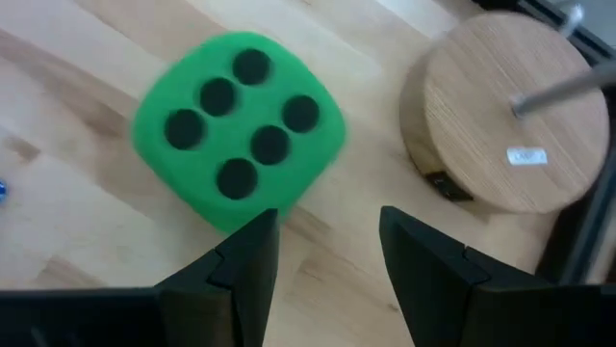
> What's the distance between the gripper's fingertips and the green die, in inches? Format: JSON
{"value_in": 2.2}
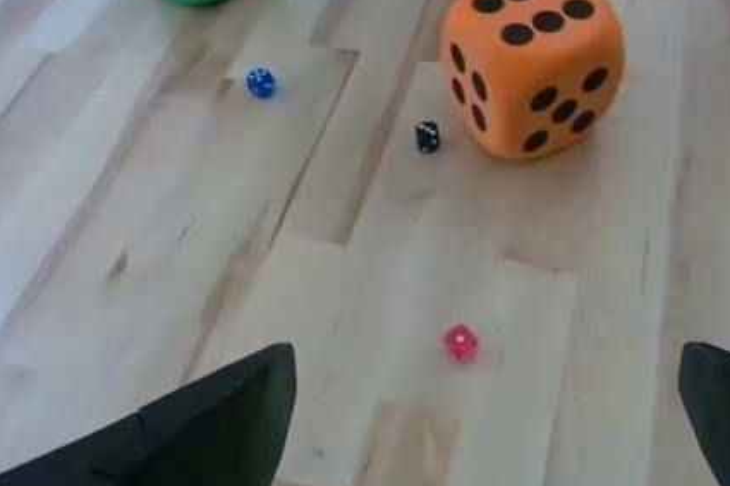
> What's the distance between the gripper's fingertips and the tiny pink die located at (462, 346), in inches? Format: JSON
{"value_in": 6.6}
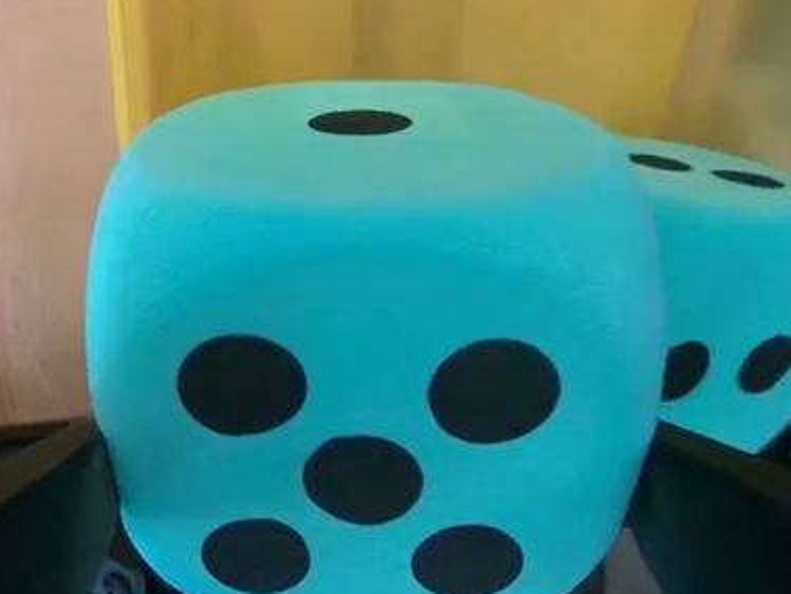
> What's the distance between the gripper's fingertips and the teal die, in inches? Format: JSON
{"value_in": 1.1}
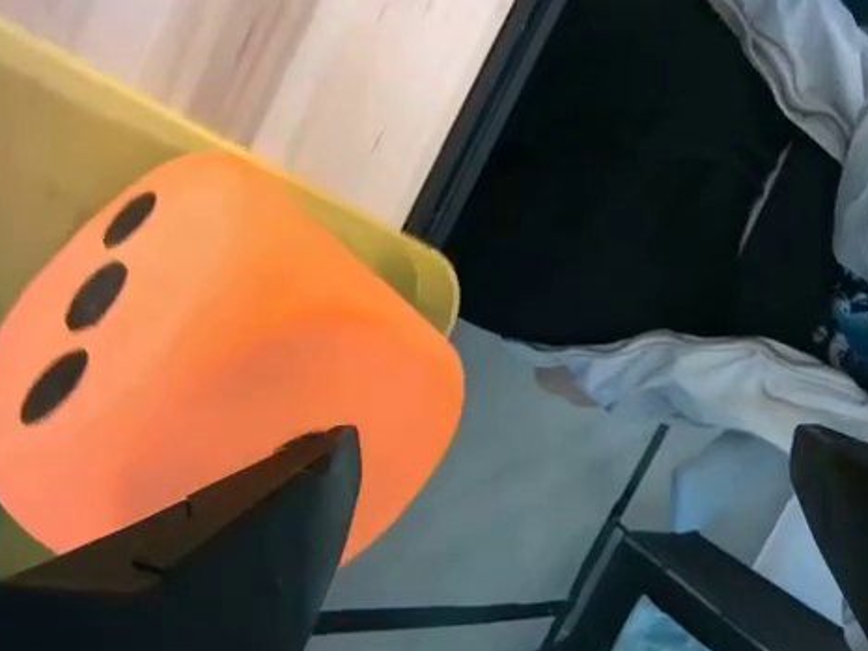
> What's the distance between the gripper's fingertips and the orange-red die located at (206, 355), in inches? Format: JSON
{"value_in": 2.7}
